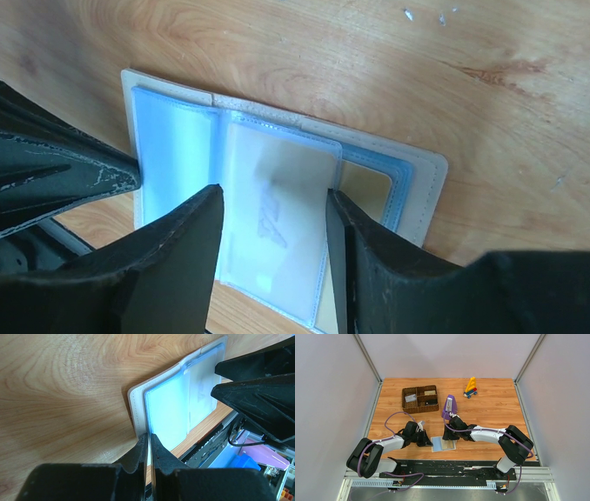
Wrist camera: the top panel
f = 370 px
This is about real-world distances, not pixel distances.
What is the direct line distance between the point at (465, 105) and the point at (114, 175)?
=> It comes to 6.5 inches.
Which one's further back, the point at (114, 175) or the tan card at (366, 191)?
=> The point at (114, 175) is more distant.
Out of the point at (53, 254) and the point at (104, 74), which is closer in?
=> The point at (104, 74) is in front.
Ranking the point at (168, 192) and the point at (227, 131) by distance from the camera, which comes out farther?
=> Probably the point at (168, 192).
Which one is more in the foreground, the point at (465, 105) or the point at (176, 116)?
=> The point at (465, 105) is closer.
